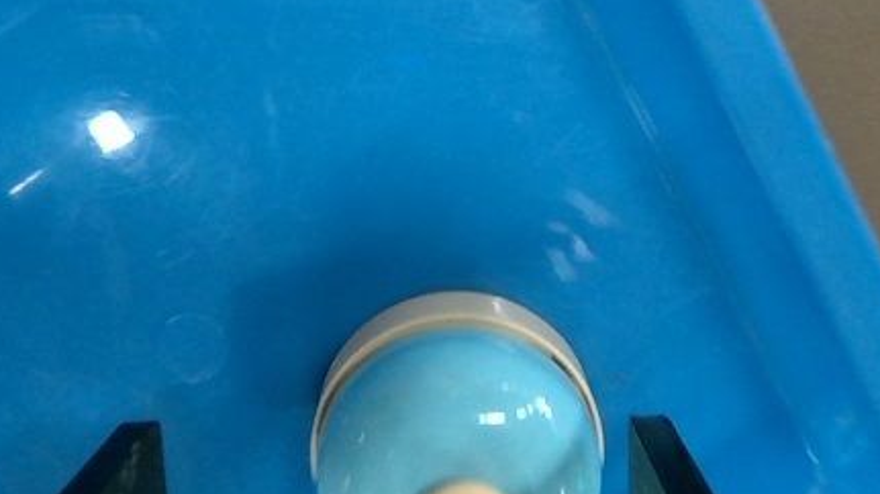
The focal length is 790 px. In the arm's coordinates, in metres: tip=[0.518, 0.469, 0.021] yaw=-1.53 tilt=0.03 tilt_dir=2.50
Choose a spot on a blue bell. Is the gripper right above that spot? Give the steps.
Blue bell: at (458, 443)
Going straight down, the gripper lands at: (395, 433)
Gap right in the image ≈ 0.013 m
Gap up in the image ≈ 0.007 m
Image right, in the arm's axes = (cos(yaw), sin(yaw)) = (cos(-1.53), sin(-1.53)) = (0.041, -0.999)
Image up, in the arm's axes = (-sin(yaw), cos(yaw)) = (0.999, 0.041)
Move = gap right * image right + gap up * image up = 0.013 * (0.041, -0.999) + 0.007 * (0.999, 0.041) = (0.008, -0.013) m
Target = tip + move = (0.518, 0.469) + (0.008, -0.013) = (0.526, 0.456) m
Distance to move = sqrt(0.008^2 + (-0.013)^2) = 0.015 m
Lined up (within 0.02 m)? 0.015 < 0.02, so yes
